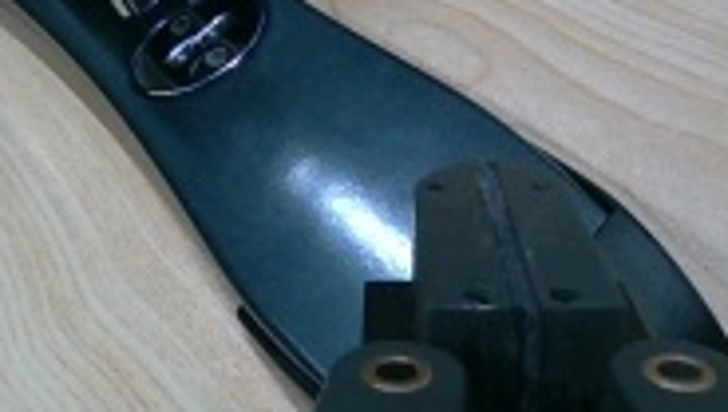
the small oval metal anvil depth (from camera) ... 16.0 centimetres
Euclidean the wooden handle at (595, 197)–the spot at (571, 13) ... can't see any wooden handle
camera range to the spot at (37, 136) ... 18.5 centimetres
